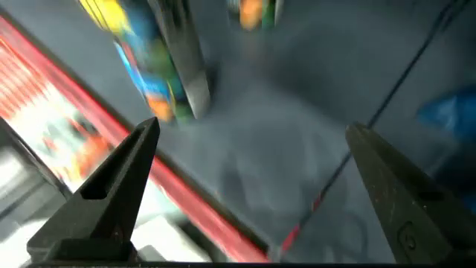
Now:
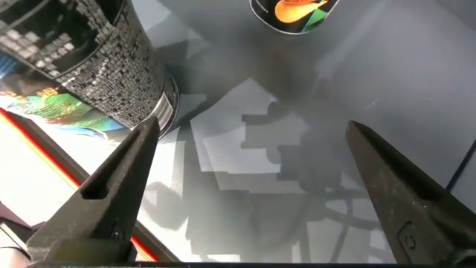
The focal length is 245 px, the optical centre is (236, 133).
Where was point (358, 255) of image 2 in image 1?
[310, 162]
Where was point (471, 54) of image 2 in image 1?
[396, 28]
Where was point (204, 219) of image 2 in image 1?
[196, 140]
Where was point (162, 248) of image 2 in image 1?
[168, 159]
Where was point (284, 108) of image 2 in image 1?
[253, 73]
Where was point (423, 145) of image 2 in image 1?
[361, 89]
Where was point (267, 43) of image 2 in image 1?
[242, 37]
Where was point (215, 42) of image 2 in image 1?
[207, 40]
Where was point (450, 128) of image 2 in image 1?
[384, 77]
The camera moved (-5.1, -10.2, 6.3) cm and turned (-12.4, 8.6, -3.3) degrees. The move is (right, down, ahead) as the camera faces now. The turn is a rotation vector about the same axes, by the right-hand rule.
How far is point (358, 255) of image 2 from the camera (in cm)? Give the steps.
Match in image 1: (310, 162)
Lens distortion: small
With the camera's turn undone = (310, 162) rotated by (12.4, -8.6, 3.3) degrees = (271, 112)
Shift in y = 112 - 255 = -143 px
Pixels from centre = 112 - 133 = -21 px
Depth = (focal length · move down - pixels from centre · move ahead) / shift = (245 · (-10.2) - (-21) · 6.3) / (-143) = (-2499 - (-132.3)) / (-143) = -2366.7 / (-143) = 16.6 cm
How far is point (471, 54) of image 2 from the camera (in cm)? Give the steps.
Match in image 1: (396, 28)
Lens distortion: small
With the camera's turn undone = (396, 28) rotated by (12.4, -8.6, 3.3) degrees = (370, -20)
Shift in x = 370 - 471 = -101 px
Pixels from centre = 370 - 236 = 134 px
Depth = (focal length · move right - pixels from centre · move ahead) / shift = (245 · (-5.1) - 134 · 6.3) / (-101) = (-1249.5 - 844.2) / (-101) = -2093.7 / (-101) = 20.7 cm
